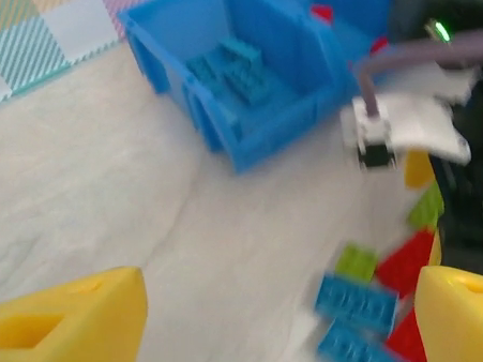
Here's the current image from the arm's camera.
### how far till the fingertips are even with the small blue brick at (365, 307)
17.5 centimeters

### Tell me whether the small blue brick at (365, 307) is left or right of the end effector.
Right

